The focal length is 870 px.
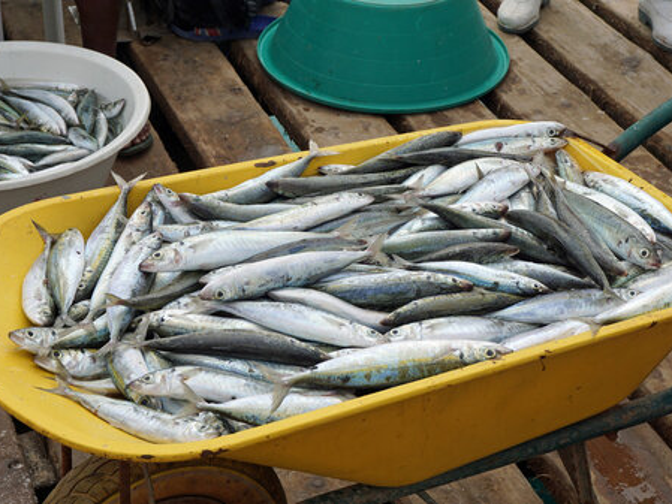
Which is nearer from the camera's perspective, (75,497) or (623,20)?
(75,497)

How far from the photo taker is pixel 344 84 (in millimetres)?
3924

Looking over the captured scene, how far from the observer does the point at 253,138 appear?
12.5 feet

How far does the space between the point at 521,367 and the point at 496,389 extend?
7 centimetres

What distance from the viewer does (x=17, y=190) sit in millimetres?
2755

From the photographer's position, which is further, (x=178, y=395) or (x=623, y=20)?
(x=623, y=20)

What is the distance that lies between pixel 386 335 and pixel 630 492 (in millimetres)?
1154

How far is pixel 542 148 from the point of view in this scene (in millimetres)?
2523

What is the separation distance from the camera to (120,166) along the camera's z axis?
370 centimetres

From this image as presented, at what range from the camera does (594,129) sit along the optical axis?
13.0 ft

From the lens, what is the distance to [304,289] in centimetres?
196

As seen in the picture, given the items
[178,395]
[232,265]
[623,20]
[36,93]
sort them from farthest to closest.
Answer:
[623,20], [36,93], [232,265], [178,395]

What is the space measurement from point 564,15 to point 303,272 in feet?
11.1

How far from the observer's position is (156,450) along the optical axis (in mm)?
1470

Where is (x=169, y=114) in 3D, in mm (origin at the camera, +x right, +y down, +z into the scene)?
(-761, -631, 4013)

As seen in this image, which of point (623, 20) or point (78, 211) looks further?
point (623, 20)

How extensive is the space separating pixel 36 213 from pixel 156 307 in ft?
1.50

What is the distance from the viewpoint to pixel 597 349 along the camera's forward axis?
70.2 inches

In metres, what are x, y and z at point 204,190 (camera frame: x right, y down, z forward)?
(-0.36, -0.17, 2.37)

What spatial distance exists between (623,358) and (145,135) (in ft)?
8.06

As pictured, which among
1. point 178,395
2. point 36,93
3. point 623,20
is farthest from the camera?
point 623,20

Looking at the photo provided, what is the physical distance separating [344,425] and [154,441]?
366mm

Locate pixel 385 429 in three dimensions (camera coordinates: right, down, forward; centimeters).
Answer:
(9, 34, 168)
